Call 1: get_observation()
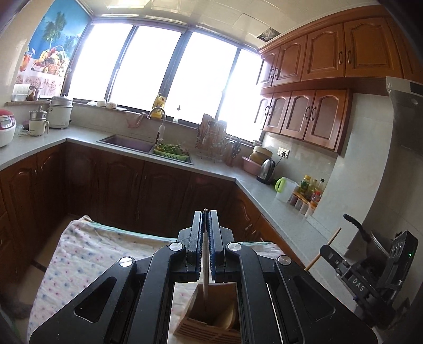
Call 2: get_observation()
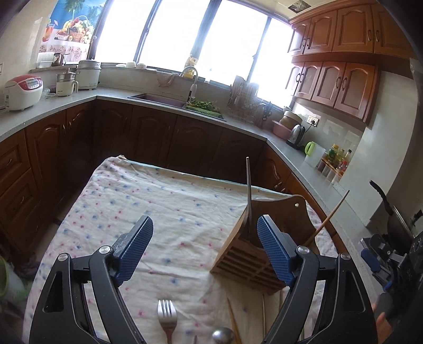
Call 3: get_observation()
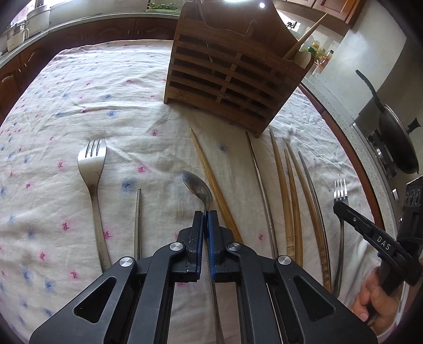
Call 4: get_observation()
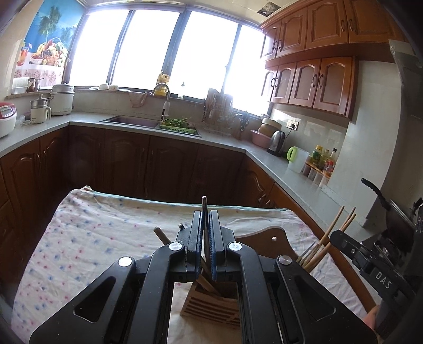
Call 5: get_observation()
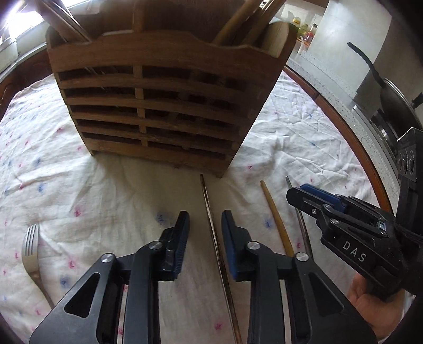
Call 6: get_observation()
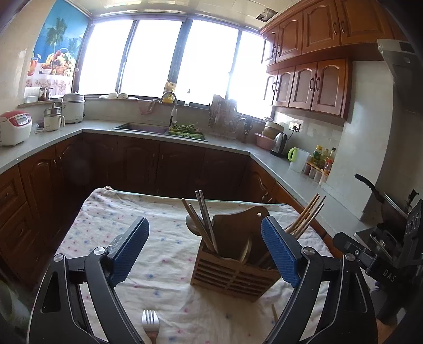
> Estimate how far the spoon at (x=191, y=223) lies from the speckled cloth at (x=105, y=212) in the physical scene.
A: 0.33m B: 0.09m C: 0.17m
A
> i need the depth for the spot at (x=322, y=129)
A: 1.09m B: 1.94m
A
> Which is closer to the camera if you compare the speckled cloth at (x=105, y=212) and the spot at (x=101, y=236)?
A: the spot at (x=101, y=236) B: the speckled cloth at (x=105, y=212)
A
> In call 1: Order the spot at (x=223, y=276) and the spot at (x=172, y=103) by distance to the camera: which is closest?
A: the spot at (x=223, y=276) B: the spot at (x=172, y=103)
A
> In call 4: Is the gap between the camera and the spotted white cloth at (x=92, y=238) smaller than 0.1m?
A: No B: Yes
A
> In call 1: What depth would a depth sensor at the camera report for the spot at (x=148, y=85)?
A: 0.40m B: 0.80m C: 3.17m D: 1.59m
D
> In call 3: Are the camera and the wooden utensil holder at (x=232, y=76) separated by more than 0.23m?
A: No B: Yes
A
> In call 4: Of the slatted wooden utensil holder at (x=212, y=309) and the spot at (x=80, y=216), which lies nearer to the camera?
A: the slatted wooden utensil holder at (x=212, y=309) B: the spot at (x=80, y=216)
A
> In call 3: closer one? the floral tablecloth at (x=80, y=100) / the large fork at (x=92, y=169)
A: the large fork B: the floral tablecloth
A
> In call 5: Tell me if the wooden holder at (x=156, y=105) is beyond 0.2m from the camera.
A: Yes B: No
B
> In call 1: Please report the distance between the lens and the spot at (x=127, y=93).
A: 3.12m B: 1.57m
B
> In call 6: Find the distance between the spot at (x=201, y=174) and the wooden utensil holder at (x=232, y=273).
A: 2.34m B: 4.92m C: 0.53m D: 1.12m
D
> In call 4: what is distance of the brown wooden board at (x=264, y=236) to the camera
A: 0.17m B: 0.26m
A
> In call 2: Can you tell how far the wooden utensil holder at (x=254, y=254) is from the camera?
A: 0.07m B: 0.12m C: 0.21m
C
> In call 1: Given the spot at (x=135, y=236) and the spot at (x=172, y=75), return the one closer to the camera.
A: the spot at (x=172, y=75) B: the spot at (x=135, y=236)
B
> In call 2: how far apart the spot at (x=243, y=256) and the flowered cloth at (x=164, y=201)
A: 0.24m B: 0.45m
A
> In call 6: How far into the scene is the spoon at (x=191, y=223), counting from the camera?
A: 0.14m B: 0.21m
B
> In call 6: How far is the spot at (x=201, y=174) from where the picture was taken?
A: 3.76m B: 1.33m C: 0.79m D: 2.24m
B
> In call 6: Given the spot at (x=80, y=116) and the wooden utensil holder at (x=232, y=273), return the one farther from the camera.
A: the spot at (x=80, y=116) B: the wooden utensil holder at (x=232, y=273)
A
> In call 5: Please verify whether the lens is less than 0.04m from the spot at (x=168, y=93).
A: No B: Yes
A
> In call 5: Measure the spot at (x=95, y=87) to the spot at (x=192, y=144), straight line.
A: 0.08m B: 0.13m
A
